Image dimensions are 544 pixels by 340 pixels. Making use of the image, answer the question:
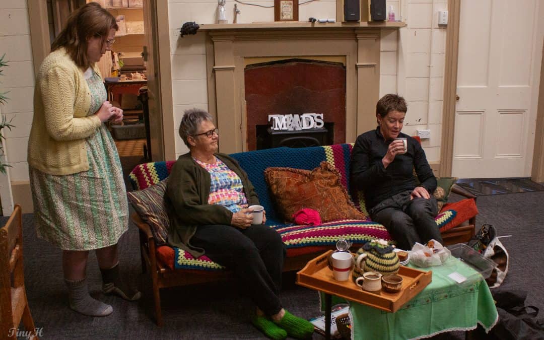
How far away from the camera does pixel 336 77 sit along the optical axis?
4.58 metres

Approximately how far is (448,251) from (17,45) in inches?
135

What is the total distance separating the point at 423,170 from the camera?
3217 millimetres

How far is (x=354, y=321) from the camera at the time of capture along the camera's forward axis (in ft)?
6.70

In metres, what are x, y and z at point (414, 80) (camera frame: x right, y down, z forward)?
(1.21, -0.76, 4.68)

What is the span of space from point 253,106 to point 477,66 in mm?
2052

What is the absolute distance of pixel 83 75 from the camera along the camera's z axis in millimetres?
2441

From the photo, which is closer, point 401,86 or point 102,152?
point 102,152

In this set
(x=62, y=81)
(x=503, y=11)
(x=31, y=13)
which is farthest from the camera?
(x=503, y=11)

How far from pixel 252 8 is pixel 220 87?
67cm

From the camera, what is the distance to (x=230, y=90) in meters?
4.39

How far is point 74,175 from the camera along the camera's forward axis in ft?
8.01

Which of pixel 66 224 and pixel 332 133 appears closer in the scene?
pixel 66 224

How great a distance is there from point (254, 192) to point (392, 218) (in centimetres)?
74

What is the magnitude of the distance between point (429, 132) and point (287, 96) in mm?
1303

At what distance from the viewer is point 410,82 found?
15.4ft

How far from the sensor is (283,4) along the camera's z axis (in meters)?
4.28

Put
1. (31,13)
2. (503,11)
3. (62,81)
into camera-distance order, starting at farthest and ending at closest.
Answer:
1. (503,11)
2. (31,13)
3. (62,81)

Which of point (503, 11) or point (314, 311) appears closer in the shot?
point (314, 311)

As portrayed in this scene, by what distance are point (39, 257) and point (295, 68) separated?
2409mm

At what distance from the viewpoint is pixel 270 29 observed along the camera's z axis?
4.34 m

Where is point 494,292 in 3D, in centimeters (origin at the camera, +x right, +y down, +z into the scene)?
(98, 54, 242)

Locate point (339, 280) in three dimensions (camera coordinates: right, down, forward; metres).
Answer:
(0.26, 0.43, 2.13)
